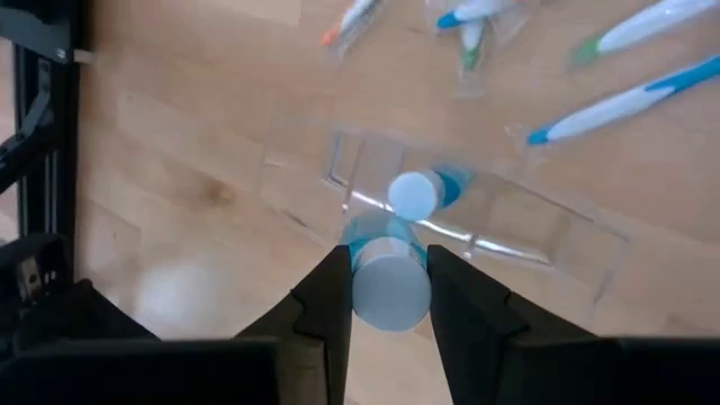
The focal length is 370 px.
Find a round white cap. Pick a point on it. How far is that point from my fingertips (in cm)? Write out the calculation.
Where the fingertips would meet: pixel (393, 261), depth ~ 10.9 cm
Round white cap: pixel (416, 186), depth ~ 17.3 cm
Forward = object depth - fingertip depth = 17.3 - 10.9 = 6.4 cm
Right of the fingertips ~ 1.7 cm
Down from the fingertips ~ -2.5 cm
Distance = sqrt(forward**2 + right**2 + down**2) = sqrt(6.4**2 + 1.7**2 + (-2.5)**2) = 7.1 cm
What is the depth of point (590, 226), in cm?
22.0
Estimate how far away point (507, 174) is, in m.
0.232
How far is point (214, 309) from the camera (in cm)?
36.9
